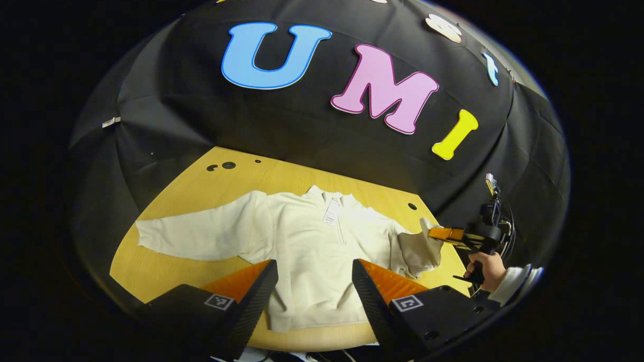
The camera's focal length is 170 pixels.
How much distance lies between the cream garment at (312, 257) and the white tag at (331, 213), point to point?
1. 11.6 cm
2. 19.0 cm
2
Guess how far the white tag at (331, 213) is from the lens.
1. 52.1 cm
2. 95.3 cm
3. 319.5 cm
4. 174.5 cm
1
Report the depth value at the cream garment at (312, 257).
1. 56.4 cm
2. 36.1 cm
2
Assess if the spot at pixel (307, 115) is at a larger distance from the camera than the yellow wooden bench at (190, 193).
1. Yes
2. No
1
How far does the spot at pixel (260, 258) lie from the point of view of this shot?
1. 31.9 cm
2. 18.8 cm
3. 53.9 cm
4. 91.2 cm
1
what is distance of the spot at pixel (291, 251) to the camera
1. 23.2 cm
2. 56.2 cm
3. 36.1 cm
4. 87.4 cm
3
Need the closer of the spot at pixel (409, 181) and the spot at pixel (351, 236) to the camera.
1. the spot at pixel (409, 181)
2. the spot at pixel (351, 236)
2
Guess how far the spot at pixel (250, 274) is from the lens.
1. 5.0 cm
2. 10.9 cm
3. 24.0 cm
2
